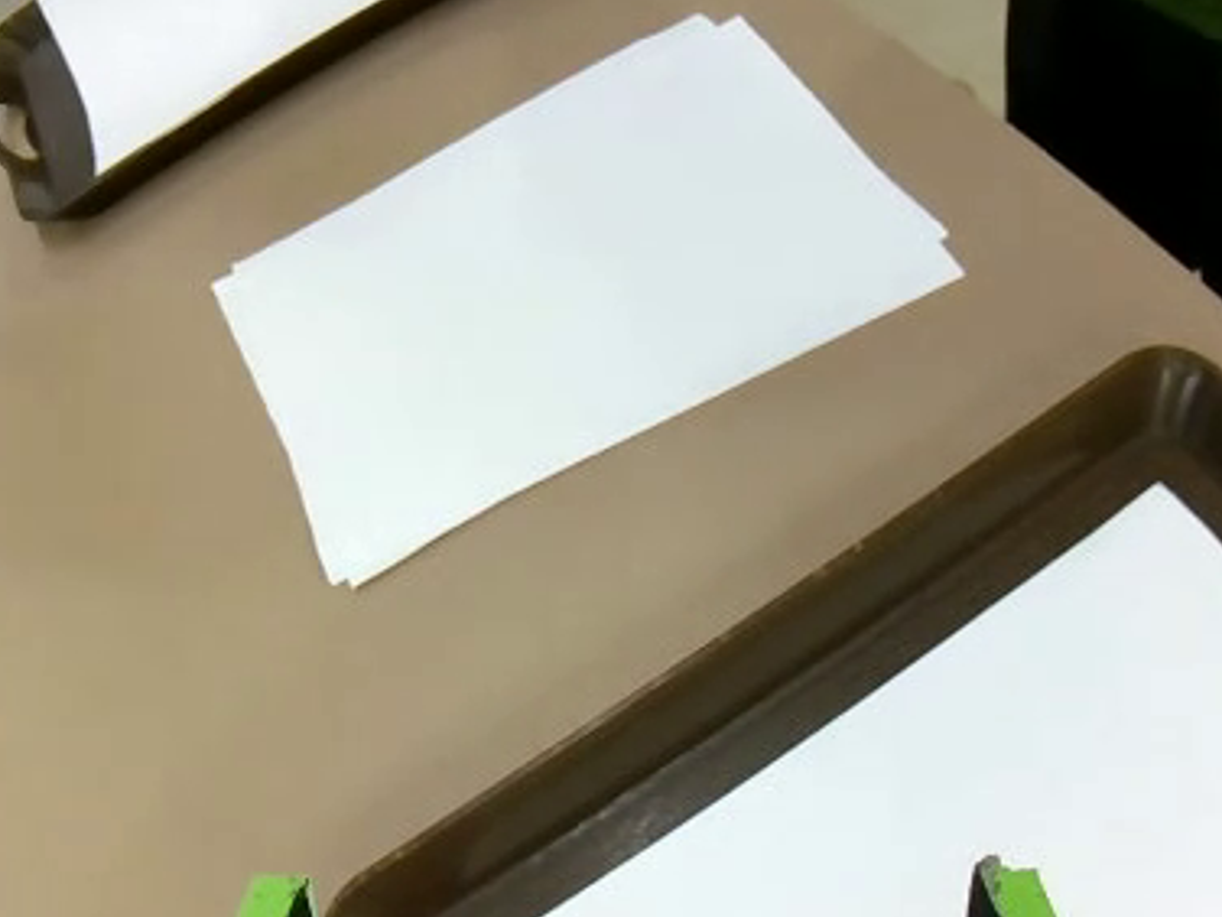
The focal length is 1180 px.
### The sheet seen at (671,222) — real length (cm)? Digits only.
29.5

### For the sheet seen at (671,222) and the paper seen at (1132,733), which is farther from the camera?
sheet

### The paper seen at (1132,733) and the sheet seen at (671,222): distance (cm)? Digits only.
30.1

